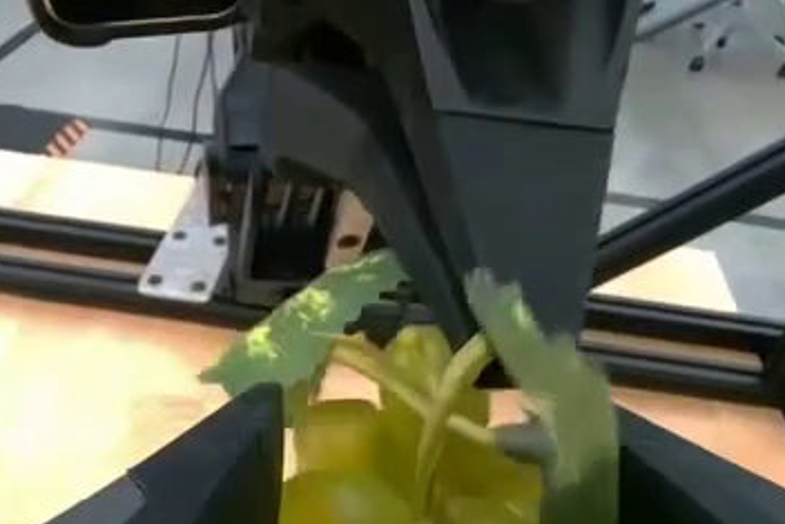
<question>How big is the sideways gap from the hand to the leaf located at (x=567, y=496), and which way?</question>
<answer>14 mm to the right</answer>
